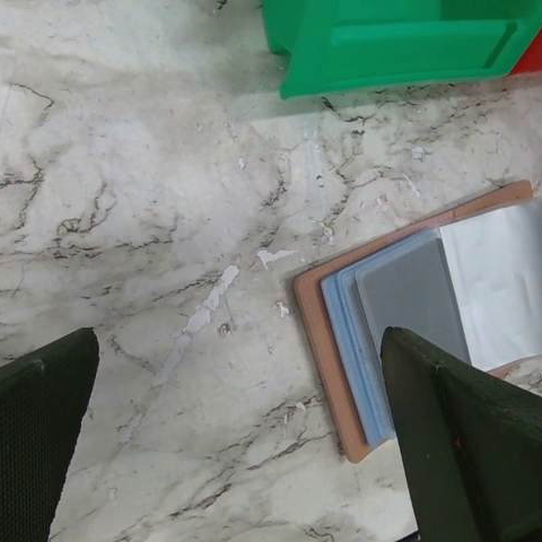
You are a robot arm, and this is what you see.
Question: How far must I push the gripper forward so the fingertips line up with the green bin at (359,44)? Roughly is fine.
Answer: 10 cm.

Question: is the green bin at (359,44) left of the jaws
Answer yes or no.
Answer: No.

